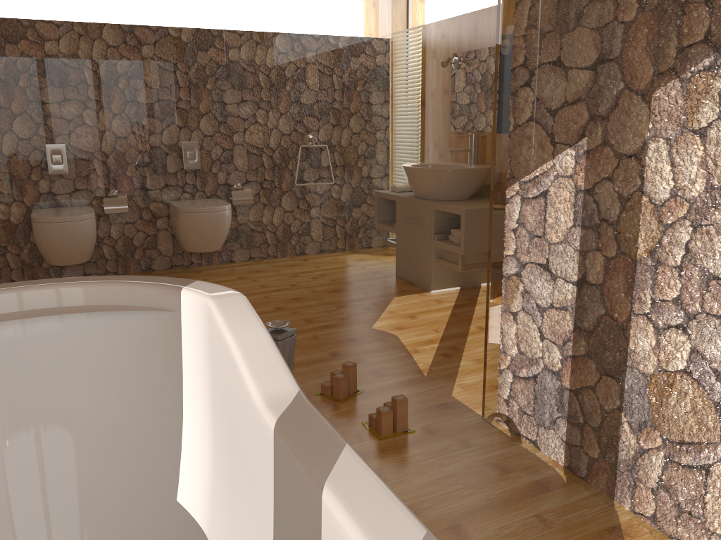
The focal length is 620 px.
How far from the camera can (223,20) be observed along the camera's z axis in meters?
4.44

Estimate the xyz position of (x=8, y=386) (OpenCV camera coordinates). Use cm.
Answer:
(-80, 26, 142)

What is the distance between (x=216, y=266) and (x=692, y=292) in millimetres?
3799

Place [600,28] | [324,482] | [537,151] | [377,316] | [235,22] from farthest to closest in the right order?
1. [235,22]
2. [377,316]
3. [537,151]
4. [600,28]
5. [324,482]

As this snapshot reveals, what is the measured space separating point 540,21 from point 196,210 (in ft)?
9.44

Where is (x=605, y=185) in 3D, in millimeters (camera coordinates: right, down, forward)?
(641, -220, 1636)

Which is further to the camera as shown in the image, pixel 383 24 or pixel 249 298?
pixel 383 24

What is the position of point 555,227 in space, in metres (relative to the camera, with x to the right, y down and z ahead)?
(0.57, -0.12, 1.82)

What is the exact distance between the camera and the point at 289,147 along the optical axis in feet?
15.9

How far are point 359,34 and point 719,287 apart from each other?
13.4ft

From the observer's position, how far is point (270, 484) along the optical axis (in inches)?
39.2

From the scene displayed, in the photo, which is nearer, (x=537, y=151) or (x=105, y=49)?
(x=537, y=151)

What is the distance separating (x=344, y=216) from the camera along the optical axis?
5167mm

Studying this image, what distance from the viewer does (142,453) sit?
1.47 metres

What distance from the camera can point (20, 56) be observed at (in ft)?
13.0

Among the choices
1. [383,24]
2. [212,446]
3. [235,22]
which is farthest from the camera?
[383,24]

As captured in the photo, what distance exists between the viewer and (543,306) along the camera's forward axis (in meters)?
1.90

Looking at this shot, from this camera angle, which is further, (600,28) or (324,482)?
(600,28)

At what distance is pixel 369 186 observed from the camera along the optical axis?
5.21 metres

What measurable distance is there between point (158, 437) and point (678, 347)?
49.2 inches

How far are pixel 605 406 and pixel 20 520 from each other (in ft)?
4.86

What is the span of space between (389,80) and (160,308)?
4061mm

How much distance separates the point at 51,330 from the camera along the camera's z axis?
1451 mm
